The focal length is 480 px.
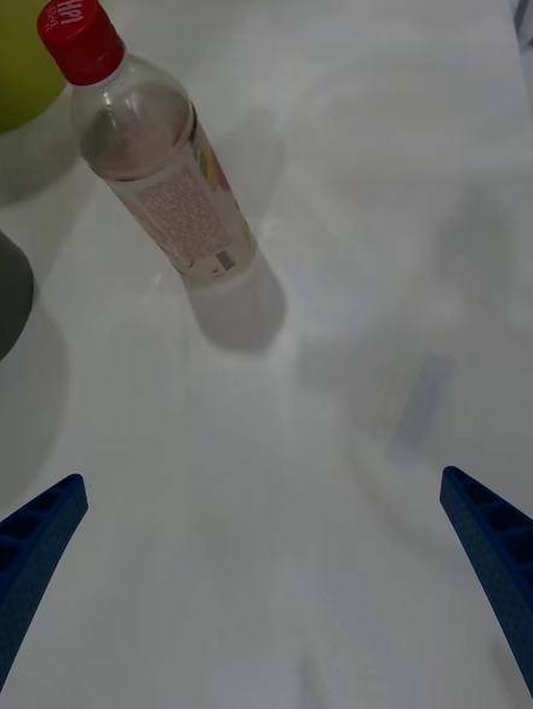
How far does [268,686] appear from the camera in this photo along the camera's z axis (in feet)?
0.970

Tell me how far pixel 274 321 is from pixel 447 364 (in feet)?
0.424

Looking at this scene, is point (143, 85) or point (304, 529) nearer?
point (143, 85)

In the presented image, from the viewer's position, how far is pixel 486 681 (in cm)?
27.3

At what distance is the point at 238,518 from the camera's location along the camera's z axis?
0.329 metres

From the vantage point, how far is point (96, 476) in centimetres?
36.0

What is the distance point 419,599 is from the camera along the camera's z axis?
292mm

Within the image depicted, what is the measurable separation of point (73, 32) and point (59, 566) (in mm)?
334

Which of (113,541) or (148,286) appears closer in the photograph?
(113,541)

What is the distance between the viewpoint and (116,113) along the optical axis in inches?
9.10

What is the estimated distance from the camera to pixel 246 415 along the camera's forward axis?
1.145 feet

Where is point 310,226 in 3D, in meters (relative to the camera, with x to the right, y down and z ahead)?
(0.036, -0.103, 0.382)

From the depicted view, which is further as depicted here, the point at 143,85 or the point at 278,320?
the point at 278,320

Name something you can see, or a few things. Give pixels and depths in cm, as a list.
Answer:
- green bin (10, 46): 42.6 cm
- plastic bottle (156, 160): 25.0 cm

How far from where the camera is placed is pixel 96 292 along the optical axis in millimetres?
409

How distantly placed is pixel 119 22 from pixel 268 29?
171 millimetres

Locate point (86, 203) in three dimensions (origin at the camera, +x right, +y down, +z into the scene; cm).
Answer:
(-16.7, -14.0, 44.0)

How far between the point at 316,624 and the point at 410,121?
38.5 cm
